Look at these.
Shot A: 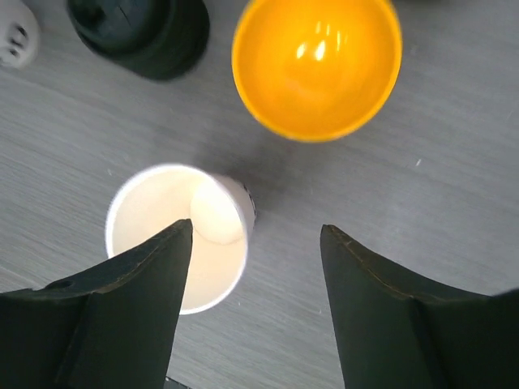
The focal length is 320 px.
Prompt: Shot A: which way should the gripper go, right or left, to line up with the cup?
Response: Left

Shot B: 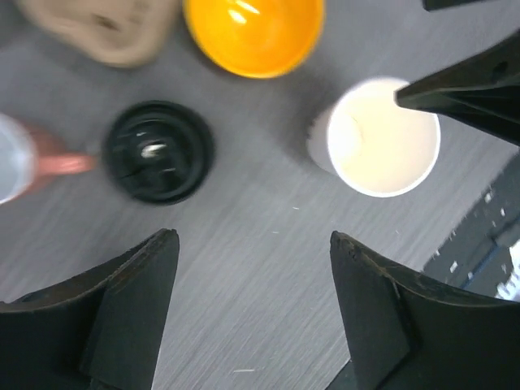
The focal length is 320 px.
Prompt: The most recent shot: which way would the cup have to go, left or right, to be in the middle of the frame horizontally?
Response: Left

